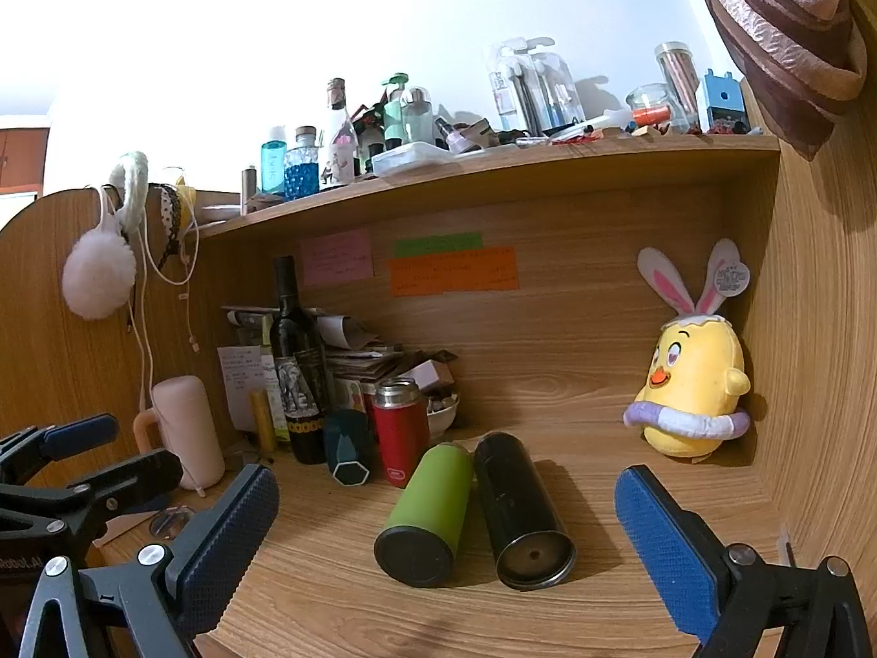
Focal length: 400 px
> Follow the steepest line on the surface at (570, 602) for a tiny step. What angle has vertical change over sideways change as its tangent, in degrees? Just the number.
0
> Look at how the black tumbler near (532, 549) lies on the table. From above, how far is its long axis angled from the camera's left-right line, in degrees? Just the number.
87
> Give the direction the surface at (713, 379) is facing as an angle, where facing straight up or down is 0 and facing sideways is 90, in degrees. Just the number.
66
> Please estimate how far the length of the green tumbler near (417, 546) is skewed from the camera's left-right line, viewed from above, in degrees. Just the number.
79
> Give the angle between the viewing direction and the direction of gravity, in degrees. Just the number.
82
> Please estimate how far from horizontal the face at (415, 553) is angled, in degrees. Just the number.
88
